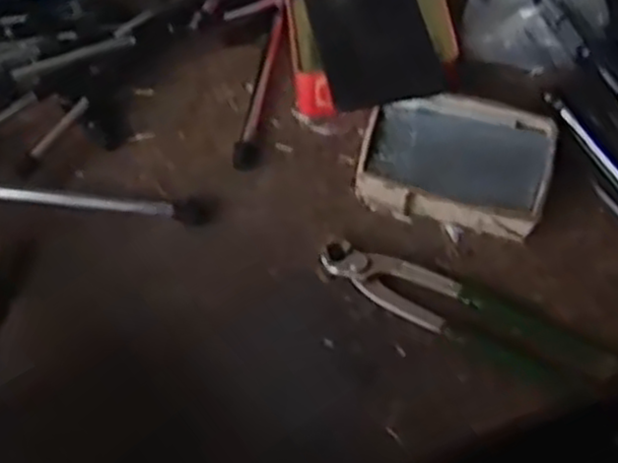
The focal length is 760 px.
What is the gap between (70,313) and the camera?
0.509 metres

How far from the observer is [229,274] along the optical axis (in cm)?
52.3

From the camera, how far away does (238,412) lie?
19.81 inches

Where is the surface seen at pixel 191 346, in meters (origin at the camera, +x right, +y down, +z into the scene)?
(-0.078, 0.077, 0.509)

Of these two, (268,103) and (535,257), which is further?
(268,103)

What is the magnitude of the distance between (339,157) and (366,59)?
73mm

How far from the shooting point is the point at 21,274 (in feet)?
1.713

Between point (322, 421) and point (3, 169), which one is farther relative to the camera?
point (3, 169)

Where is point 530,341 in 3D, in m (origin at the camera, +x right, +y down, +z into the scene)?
(0.147, 0.073, 0.501)

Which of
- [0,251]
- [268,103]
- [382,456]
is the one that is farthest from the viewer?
[268,103]

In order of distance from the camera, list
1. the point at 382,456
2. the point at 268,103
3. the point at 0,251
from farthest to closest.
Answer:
the point at 268,103, the point at 0,251, the point at 382,456

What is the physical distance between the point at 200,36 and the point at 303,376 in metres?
0.290

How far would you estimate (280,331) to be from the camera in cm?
51.1

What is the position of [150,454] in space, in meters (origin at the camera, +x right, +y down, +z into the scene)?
(-0.103, 0.145, 0.495)

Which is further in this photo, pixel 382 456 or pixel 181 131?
pixel 181 131

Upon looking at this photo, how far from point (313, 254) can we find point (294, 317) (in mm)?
48

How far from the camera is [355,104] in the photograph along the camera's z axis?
22.01 inches

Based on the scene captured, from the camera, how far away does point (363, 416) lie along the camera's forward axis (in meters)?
0.487

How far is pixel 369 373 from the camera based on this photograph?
19.62 inches

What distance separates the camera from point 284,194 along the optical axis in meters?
0.554

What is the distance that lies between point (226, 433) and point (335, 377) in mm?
82

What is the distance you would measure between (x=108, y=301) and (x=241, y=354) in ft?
0.315

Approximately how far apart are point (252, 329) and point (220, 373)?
0.036 m
